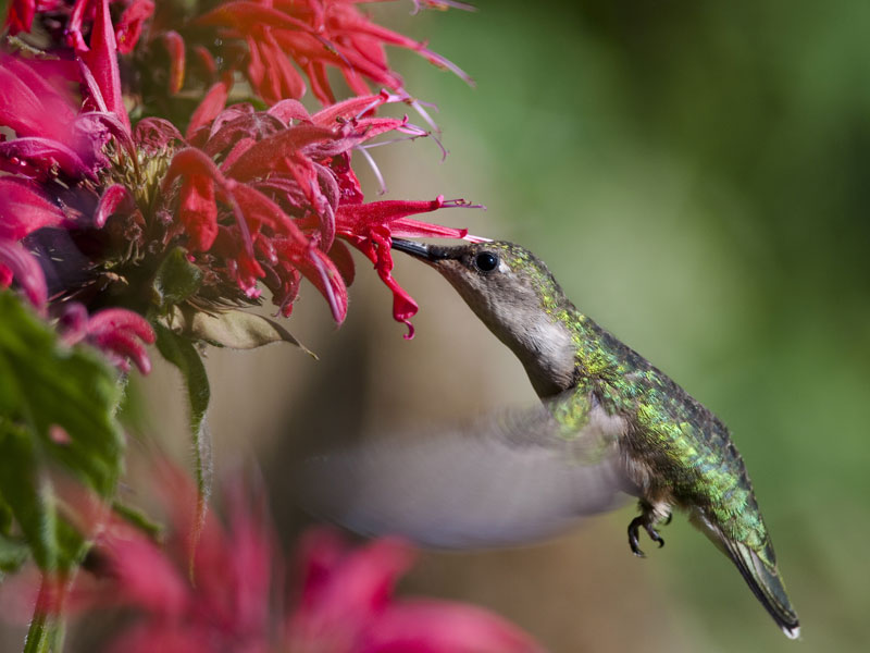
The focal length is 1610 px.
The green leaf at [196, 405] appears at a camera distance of 21.0 cm.
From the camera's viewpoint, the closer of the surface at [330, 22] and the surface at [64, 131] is the surface at [64, 131].
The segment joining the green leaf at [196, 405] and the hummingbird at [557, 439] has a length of 6.3 cm.
